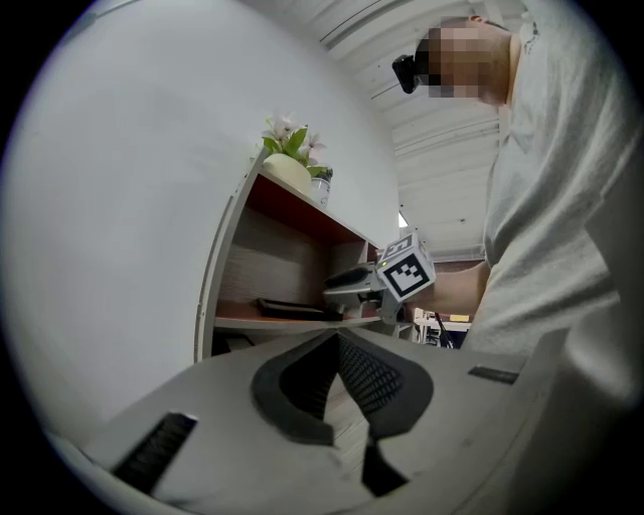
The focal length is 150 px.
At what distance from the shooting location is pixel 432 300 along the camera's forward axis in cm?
23.0

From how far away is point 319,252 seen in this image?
0.458 metres

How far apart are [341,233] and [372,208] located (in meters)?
0.474

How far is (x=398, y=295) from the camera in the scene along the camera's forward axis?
201 mm

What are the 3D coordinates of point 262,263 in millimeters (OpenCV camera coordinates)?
(-148, 19, 332)

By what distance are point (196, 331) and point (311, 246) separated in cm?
34.0

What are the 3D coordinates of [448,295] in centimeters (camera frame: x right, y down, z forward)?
(21.1, 7.0, 21.7)

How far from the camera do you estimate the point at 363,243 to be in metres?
0.401

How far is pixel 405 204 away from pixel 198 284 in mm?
3229

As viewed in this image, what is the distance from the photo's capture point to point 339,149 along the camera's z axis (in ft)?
1.991

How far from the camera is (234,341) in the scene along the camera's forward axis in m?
0.244

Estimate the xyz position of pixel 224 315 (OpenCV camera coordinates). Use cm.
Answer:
(-13.5, 8.1, 17.2)

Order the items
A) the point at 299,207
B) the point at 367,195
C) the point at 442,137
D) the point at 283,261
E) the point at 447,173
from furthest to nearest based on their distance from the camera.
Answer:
the point at 447,173
the point at 442,137
the point at 367,195
the point at 283,261
the point at 299,207

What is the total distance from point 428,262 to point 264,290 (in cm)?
32.5

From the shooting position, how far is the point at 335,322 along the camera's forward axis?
302 mm

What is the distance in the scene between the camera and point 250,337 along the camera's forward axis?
294mm

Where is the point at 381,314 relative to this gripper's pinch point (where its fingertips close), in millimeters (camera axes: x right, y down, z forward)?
(86, 48, 131)

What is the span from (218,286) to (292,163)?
255 millimetres

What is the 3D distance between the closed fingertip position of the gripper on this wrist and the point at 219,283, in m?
0.146

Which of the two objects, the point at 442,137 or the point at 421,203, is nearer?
the point at 442,137

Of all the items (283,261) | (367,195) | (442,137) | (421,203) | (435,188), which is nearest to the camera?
(283,261)

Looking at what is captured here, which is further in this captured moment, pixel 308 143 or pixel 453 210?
pixel 453 210

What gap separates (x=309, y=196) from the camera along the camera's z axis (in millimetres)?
312

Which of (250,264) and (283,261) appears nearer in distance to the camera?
(250,264)

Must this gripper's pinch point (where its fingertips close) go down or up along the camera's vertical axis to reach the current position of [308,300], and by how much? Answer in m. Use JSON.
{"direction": "down", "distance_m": 0.074}

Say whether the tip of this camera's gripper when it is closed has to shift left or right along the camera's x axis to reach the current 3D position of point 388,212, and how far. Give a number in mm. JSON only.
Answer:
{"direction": "right", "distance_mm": 397}

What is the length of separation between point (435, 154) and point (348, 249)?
7.219 feet
